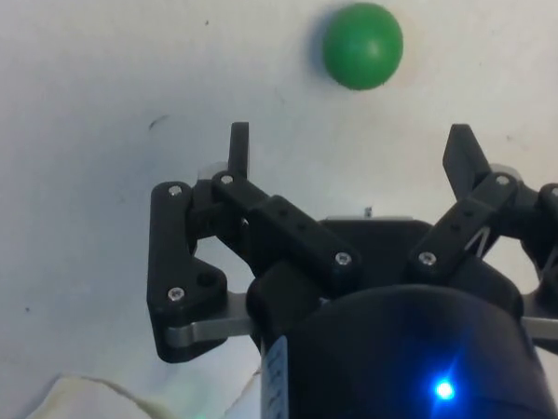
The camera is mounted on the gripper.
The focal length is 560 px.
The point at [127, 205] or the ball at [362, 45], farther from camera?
The point at [127, 205], it's more distant.
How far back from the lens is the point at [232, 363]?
I'd say 51.6 cm.
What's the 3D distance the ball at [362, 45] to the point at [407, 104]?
Around 7.7 cm.
